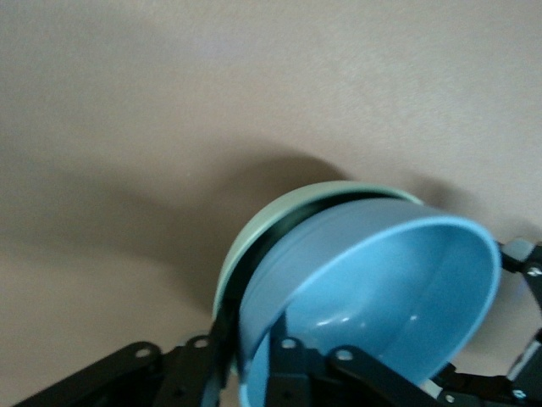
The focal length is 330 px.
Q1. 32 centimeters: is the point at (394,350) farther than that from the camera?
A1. no

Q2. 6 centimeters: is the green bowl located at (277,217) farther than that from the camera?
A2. yes

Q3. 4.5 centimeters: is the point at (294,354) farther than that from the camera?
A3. yes

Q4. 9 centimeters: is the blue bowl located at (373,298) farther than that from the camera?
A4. yes

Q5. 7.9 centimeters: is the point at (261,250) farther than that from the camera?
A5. yes

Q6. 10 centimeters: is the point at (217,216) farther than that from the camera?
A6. yes

